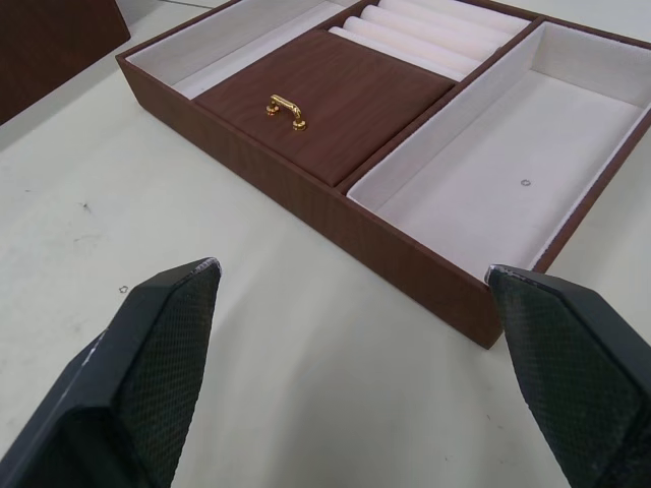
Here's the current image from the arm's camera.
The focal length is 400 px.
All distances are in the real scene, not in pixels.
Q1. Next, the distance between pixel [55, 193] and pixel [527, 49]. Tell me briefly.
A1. Roughly 0.235 m in a straight line.

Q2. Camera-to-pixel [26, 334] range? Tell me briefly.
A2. That's 0.138 m.

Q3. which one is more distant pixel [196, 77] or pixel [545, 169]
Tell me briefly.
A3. I'd go with pixel [196, 77].

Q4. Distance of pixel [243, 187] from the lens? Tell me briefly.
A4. Pixel [243, 187] sits about 0.175 m away.

